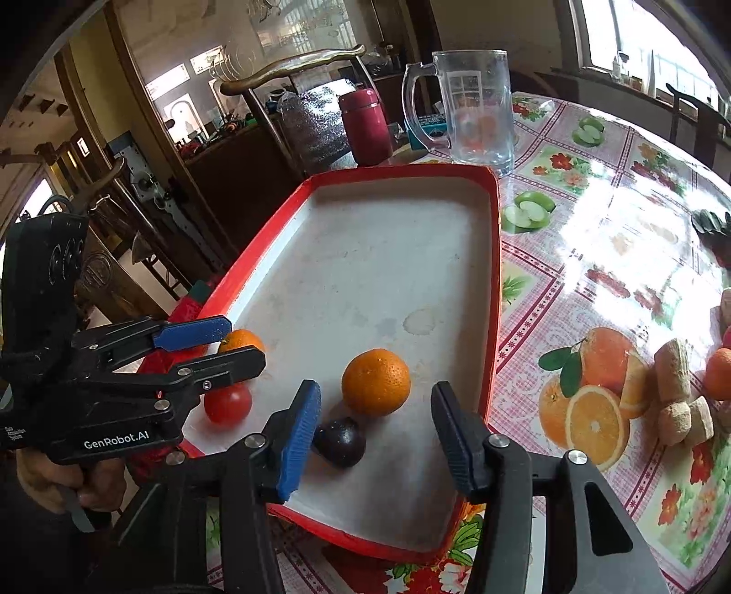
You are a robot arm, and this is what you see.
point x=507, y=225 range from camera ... 215 millimeters
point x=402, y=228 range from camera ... 239 millimeters
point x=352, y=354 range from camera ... 174 millimeters
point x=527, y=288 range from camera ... 173 millimeters
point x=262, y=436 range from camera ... 79 millimeters
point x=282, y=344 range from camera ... 193 millimeters
